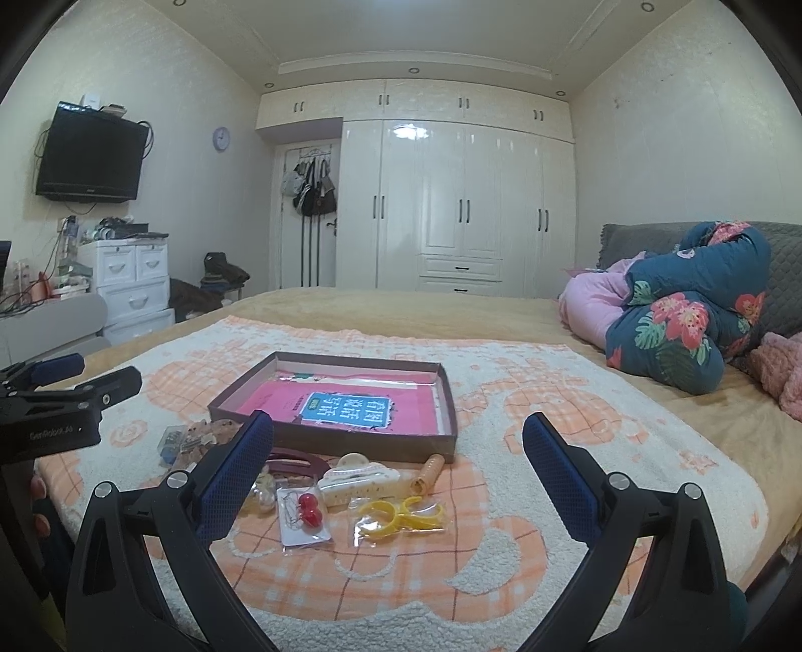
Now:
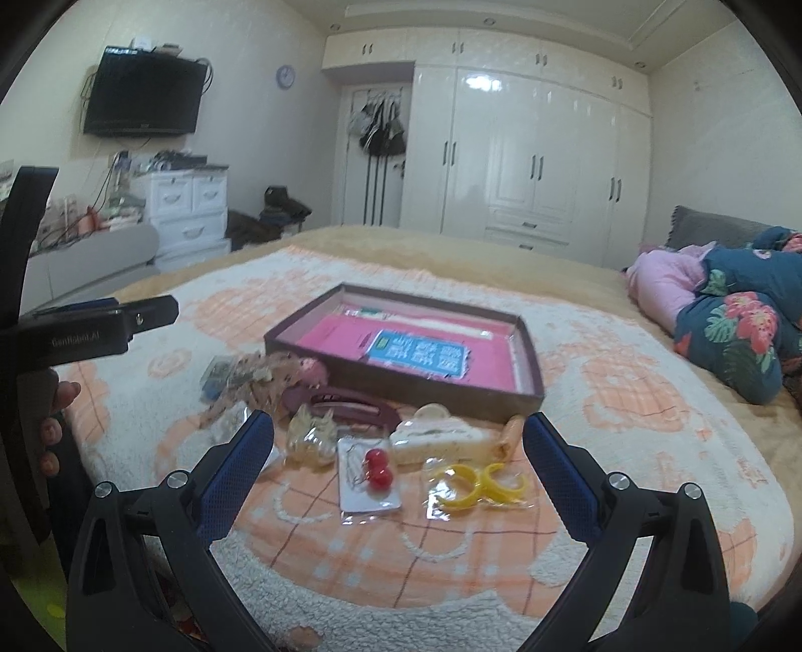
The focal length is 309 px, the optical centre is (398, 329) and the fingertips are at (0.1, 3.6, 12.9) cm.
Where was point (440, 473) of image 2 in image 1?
[363, 509]
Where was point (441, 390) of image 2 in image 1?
[365, 441]
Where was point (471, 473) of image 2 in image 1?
[390, 507]
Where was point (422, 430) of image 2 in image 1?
[346, 475]
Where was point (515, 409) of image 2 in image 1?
[431, 449]
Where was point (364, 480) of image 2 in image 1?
[298, 520]
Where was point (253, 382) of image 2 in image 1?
[201, 446]
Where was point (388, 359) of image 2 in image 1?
[318, 418]
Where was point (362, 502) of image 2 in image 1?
[298, 537]
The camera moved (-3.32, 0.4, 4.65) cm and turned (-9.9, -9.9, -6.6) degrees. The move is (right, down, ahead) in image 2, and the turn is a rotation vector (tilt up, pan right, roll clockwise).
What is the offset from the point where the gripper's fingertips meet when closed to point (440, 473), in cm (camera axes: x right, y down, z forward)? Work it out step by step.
Same point in image 1: (363, 509)
Lens distortion: too large to triangulate
Depth by eye ≈ 20.8 cm
Right of the camera ≈ 3.1 cm
Down from the camera ≈ 10.6 cm
Offset = (right, down, depth) - fingertips = (3.1, 10.6, 20.8) - (0.1, 3.6, 12.9) = (3.0, 7.0, 7.9) cm
Is that point where the fingertips would close? no
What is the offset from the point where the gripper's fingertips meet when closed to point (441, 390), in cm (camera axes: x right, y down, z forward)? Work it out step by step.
Same point in image 1: (365, 441)
Lens distortion: too large to triangulate
Depth by eye ≈ 28.4 cm
Right of the camera ≈ 4.1 cm
Down from the camera ≈ 5.8 cm
Offset = (right, down, depth) - fingertips = (4.1, 5.8, 28.4) - (0.1, 3.6, 12.9) = (4.0, 2.2, 15.5) cm
Is that point where the fingertips would close? no
